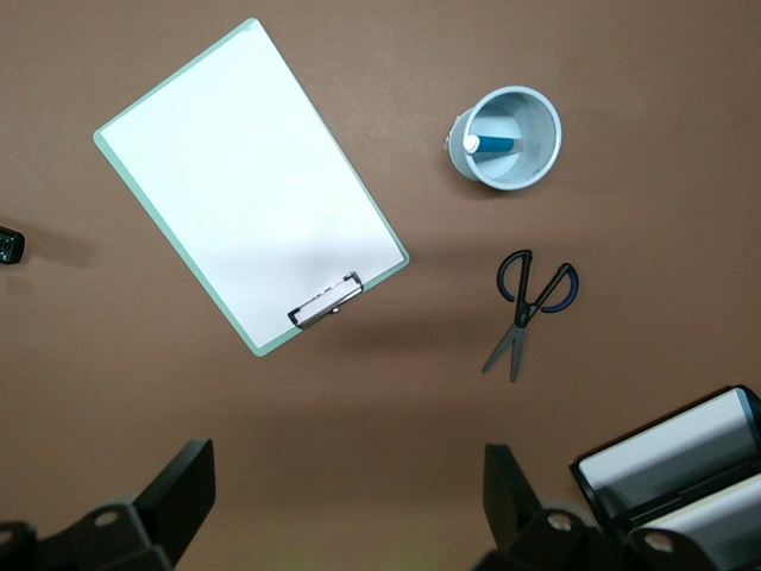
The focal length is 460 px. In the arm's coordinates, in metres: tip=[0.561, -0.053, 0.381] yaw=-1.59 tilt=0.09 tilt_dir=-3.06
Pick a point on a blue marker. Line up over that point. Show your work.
Blue marker: at (477, 143)
Where the gripper would land: (367, 273)
Offset right in the picture: about 0.097 m
Offset up in the picture: about 0.133 m
Picture right, in the arm's axes = (cos(yaw), sin(yaw)) = (cos(-1.59), sin(-1.59)) = (-0.019, -1.000)
Picture up, in the arm's axes = (-sin(yaw), cos(yaw)) = (1.000, -0.019)
Move = offset right * picture right + offset up * picture up = 0.097 * (-0.019, -1.000) + 0.133 * (1.000, -0.019) = (0.131, -0.100) m
New position = tip + move = (0.561, -0.053) + (0.131, -0.100) = (0.692, -0.153) m
Distance to move = sqrt(0.131^2 + (-0.100)^2) = 0.165 m
Lined up to begin with (within 0.02 m)? 0.165 >= 0.02, so no
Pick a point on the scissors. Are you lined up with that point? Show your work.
Scissors: at (524, 309)
Where the gripper would land: (367, 273)
Offset right in the picture: about 0.187 m
Offset up in the picture: about -0.045 m
Picture right, in the arm's axes = (cos(yaw), sin(yaw)) = (cos(-1.59), sin(-1.59)) = (-0.019, -1.000)
Picture up, in the arm's axes = (-sin(yaw), cos(yaw)) = (1.000, -0.019)
Move = offset right * picture right + offset up * picture up = 0.187 * (-0.019, -1.000) + (-0.045) * (1.000, -0.019) = (-0.049, -0.186) m
New position = tip + move = (0.561, -0.053) + (-0.049, -0.186) = (0.512, -0.239) m
Distance to move = sqrt((-0.049)^2 + (-0.186)^2) = 0.192 m
Lined up (within 0.02 m)? 0.192 >= 0.02, so no
